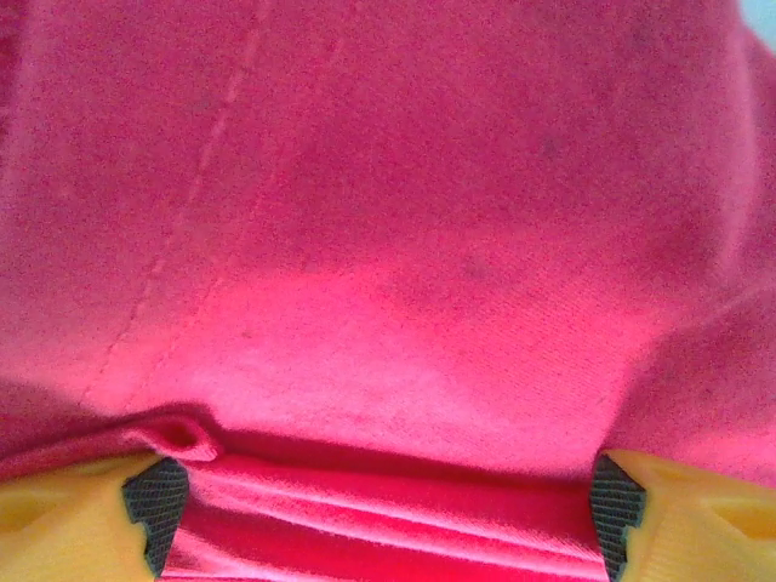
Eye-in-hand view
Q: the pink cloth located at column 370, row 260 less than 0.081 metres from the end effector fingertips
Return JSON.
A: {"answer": true}
